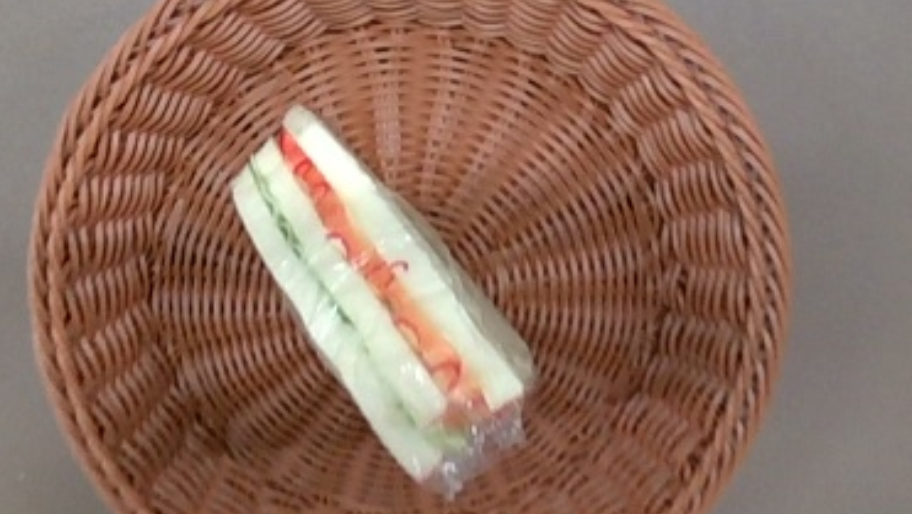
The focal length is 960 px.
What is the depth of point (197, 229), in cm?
39.7
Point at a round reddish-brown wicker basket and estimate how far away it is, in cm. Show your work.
Pixel: (571, 138)
Endpoints: (33, 276), (787, 276)
Apparent size = 787 − 33 = 754 px
Physical size ≈ 28.6 cm
Distance = focal length × physical size / apparent size = 960 × 28.6 / 754 = 36.4 cm
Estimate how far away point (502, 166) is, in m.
0.39
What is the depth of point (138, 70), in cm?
33.7
